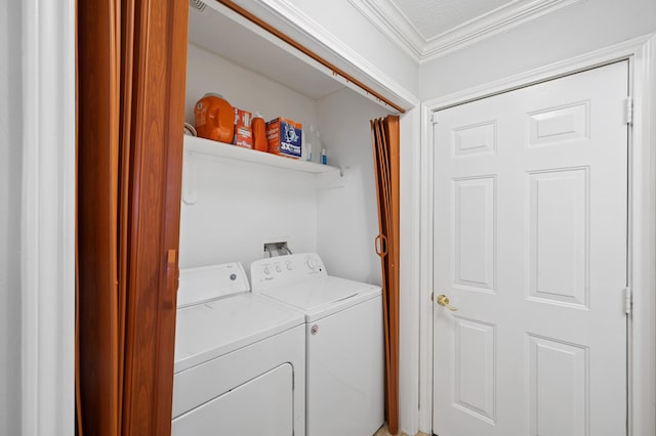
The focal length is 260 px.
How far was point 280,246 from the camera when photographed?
2242 mm

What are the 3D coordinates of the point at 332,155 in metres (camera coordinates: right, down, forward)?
(0.04, -0.58, 2.41)

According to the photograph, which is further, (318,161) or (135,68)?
(318,161)

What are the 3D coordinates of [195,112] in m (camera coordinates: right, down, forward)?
(-0.81, -0.65, 1.62)

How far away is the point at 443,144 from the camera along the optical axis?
5.62 feet

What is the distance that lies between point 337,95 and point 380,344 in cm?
207

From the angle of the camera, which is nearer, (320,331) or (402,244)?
(320,331)

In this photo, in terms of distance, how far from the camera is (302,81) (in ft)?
7.29

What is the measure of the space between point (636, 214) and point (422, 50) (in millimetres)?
1433

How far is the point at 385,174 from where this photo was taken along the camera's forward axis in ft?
5.99

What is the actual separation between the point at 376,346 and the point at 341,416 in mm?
461

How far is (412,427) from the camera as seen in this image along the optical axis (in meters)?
1.76

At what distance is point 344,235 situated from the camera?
7.54 feet

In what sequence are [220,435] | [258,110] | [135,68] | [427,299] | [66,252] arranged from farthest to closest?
1. [258,110]
2. [427,299]
3. [220,435]
4. [135,68]
5. [66,252]

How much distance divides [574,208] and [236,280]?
6.21ft

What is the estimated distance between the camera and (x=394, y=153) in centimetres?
181

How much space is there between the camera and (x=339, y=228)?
91.9 inches

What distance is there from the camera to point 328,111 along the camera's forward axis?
2453 mm

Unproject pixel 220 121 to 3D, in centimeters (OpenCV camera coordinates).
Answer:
(-63, -57, 156)

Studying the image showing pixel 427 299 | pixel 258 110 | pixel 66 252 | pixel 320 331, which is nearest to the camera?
pixel 66 252

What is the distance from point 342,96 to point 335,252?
138 centimetres

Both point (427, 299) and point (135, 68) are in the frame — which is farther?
point (427, 299)

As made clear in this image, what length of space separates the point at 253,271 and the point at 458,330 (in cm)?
137
